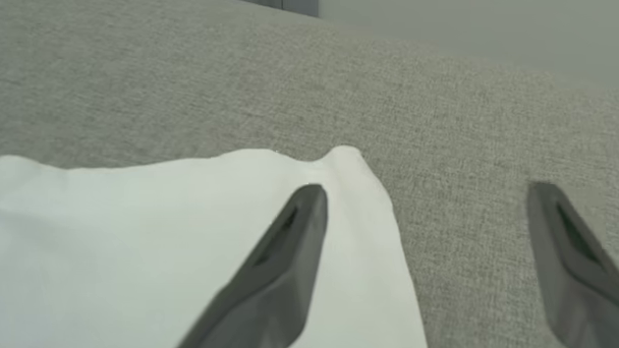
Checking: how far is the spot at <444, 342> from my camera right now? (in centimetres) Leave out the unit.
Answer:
14.9
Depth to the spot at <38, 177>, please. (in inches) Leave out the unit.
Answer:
7.2
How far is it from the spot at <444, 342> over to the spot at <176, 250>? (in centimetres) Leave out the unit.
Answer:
8.7
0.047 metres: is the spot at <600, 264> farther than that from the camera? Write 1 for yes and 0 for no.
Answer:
1
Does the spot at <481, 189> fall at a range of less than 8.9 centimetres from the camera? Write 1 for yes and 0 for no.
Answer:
0
